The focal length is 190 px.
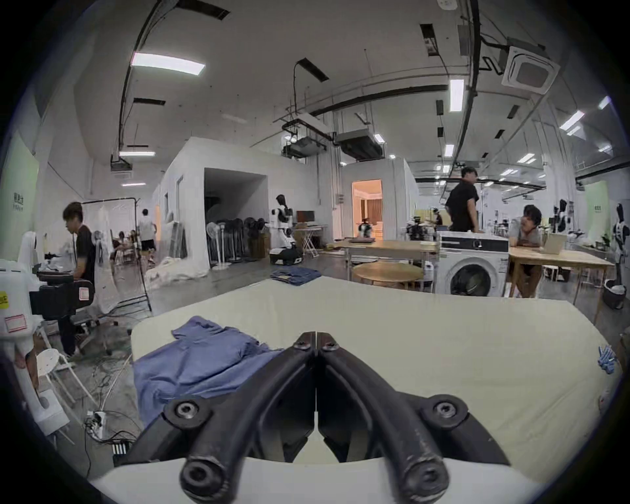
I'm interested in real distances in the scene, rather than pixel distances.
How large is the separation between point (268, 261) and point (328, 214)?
9.232 ft

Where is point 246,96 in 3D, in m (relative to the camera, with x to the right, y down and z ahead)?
(-2.255, -5.097, 4.454)

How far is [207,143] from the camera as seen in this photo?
3.359 meters

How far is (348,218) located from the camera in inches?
261.25

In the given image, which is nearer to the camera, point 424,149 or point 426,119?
point 426,119

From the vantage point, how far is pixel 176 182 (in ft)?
12.068

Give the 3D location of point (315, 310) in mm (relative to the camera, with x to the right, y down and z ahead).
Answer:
(3, 247, 758)

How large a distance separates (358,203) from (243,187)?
4121 mm

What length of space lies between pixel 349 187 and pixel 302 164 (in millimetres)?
1882

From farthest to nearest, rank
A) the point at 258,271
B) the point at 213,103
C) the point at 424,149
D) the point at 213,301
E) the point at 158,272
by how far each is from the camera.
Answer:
the point at 424,149 > the point at 213,103 > the point at 258,271 > the point at 158,272 > the point at 213,301

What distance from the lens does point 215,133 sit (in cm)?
567.0

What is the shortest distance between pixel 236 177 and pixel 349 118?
16.464ft

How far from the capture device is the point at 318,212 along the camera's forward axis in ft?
21.184

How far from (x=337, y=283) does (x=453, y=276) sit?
2.961ft

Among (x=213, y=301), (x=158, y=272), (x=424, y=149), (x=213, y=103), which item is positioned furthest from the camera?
(x=424, y=149)

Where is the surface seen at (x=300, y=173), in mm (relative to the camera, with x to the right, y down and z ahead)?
(-481, -2663, 5936)

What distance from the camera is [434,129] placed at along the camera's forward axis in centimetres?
599.0

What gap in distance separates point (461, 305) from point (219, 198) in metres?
7.185

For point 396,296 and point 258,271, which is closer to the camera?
point 396,296

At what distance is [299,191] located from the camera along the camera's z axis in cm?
593.2

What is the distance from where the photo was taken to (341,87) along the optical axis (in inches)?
163.34

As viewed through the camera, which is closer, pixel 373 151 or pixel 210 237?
pixel 210 237

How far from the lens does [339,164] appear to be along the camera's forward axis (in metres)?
6.253
